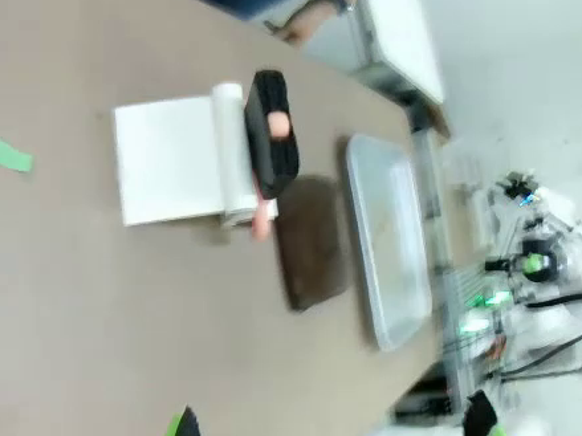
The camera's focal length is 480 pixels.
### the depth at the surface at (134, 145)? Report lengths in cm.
39.4 centimetres.

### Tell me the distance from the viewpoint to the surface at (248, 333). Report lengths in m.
0.500 metres.

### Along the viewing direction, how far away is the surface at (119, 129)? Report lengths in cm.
39.4 centimetres.

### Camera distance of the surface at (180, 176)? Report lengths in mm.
397 millimetres.

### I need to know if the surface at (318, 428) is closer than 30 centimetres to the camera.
No.

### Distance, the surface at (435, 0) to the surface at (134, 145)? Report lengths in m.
3.267 metres.

